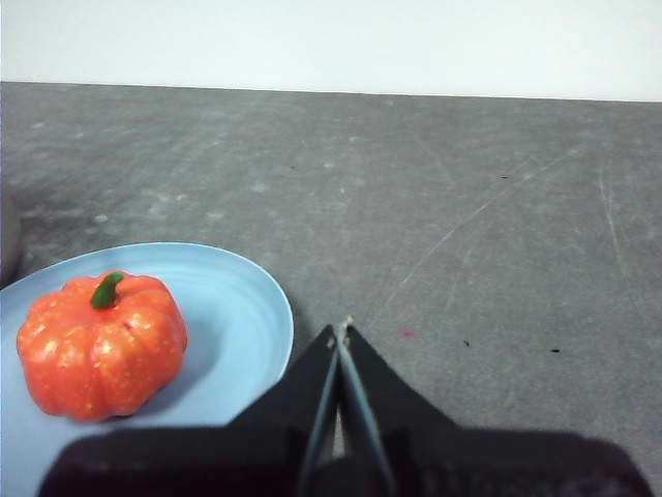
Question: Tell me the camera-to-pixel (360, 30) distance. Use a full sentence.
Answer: Pixel (360, 30) is at a depth of 692 mm.

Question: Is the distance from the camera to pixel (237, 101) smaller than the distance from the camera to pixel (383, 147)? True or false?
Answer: False

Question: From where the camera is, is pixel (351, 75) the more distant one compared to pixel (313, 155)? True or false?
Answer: True

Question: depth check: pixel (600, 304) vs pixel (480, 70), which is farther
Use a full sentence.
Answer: Comparing how far pixel (600, 304) and pixel (480, 70) are from the camera, the farther is pixel (480, 70).

